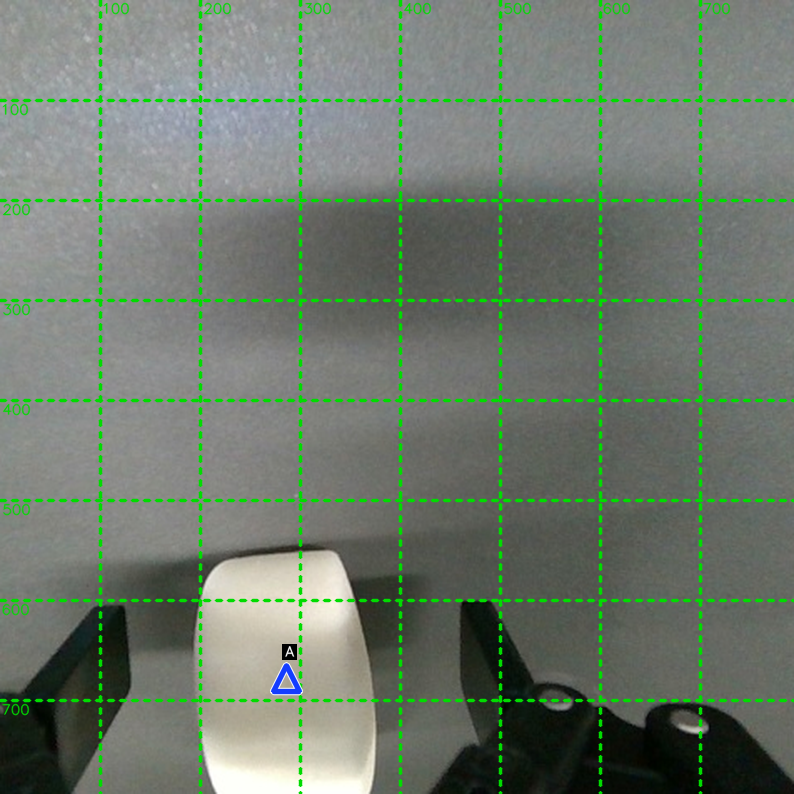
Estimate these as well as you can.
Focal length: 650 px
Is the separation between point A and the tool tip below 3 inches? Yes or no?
Yes

